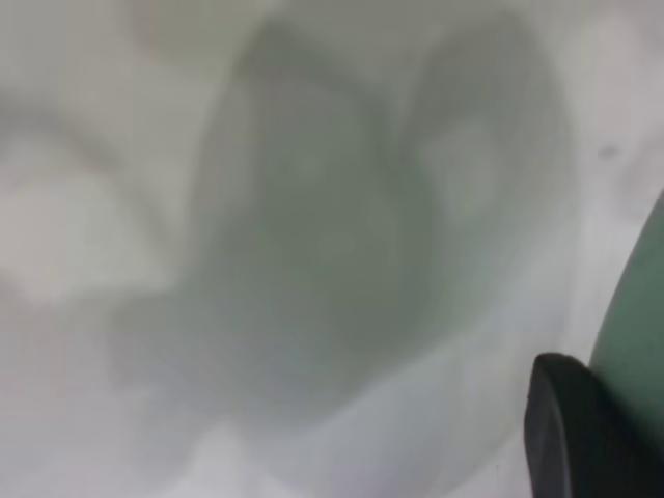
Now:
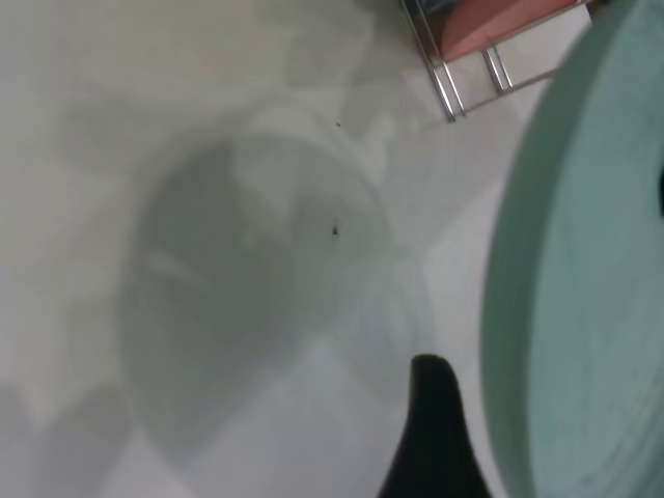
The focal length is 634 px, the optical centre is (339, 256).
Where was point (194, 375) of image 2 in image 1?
[464, 256]
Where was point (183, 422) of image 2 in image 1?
[443, 302]
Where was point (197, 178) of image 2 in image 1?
[521, 42]
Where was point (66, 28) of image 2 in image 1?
out of view
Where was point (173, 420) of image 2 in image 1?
[437, 296]
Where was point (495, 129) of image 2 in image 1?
out of view
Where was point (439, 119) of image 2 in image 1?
out of view
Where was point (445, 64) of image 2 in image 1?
out of view
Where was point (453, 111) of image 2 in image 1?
out of view
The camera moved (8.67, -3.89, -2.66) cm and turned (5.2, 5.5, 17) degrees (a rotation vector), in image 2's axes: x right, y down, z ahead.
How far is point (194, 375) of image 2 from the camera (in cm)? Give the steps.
Match in image 1: (464, 256)
Lens distortion: small
Corrected for the turn = (464, 256) rotated by (-5.2, -5.5, -17) degrees = (406, 285)
Parallax in x = 406 - 194 = 212 px
Pixels from centre = 406 - 339 = 67 px
Depth = (focal length * move right - pixels from centre * move ahead) / parallax = (634 * 8.67 - 67 * (-2.66)) / 212 = (5496.78 - (-178.22)) / 212 = 5675 / 212 = 26.8 cm
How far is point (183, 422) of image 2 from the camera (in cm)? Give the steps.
Match in image 1: (443, 302)
Lens distortion: small
Corrected for the turn = (443, 302) rotated by (-5.2, -5.5, -17) degrees = (400, 335)
Parallax in x = 400 - 183 = 217 px
Pixels from centre = 400 - 339 = 61 px
Depth = (focal length * move right - pixels from centre * move ahead) / parallax = (634 * 8.67 - 61 * (-2.66)) / 217 = (5496.78 - (-162.26)) / 217 = 5659.04 / 217 = 26.1 cm
